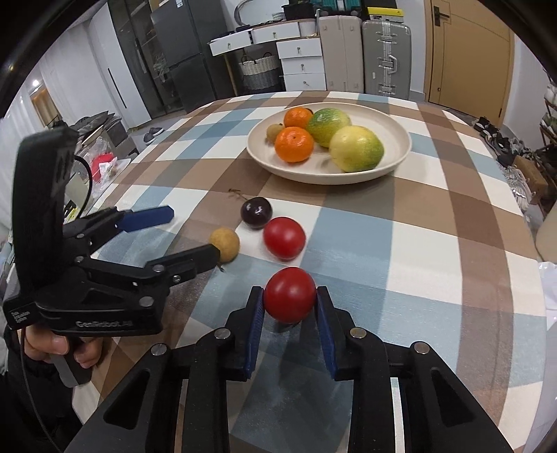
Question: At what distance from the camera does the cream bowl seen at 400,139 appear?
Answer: 25.4 centimeters

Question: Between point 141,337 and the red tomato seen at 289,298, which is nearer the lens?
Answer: the red tomato seen at 289,298

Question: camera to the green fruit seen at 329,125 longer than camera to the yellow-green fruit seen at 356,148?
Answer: yes

